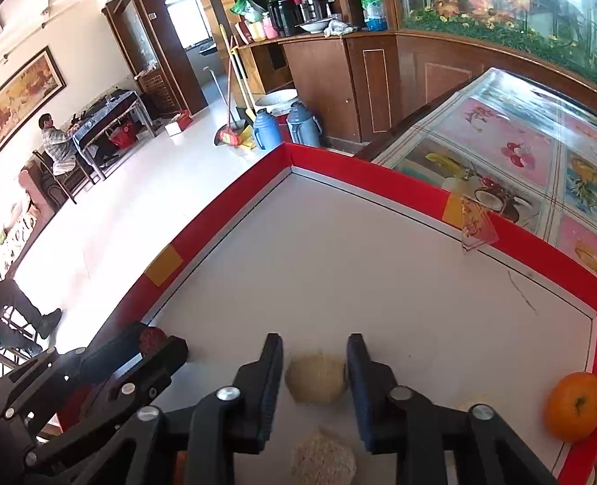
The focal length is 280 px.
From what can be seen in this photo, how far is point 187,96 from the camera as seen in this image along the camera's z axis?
9.299 ft

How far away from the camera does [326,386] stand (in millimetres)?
104

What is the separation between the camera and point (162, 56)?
7.864 ft

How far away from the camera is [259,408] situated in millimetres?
69

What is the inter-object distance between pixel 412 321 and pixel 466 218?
0.207 ft

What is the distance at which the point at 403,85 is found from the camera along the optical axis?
44.96 inches

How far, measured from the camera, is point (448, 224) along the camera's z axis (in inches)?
5.84

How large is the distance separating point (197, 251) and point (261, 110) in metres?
1.472

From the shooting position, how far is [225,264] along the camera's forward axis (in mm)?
172

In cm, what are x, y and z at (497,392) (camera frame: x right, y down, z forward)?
(9.5, 7.0, 9.1)

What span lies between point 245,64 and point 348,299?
1966 mm

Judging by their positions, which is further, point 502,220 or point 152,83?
point 152,83

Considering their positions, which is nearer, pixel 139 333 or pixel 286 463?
pixel 286 463

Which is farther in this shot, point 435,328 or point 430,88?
point 430,88

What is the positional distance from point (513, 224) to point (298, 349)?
0.135 m

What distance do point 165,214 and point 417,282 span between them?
1.788 meters

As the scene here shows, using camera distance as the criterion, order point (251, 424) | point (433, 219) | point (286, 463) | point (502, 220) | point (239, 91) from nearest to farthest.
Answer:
point (251, 424) < point (286, 463) < point (502, 220) < point (433, 219) < point (239, 91)

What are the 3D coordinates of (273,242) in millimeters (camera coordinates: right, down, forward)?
(-16, 0, 175)

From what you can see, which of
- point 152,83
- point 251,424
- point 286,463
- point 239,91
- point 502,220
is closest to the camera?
point 251,424

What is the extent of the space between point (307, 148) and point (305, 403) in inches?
6.35

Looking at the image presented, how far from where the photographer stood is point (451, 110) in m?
0.253

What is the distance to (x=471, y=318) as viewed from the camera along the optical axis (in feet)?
0.388

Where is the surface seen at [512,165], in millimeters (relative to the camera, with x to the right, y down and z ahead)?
(197, -79, 192)
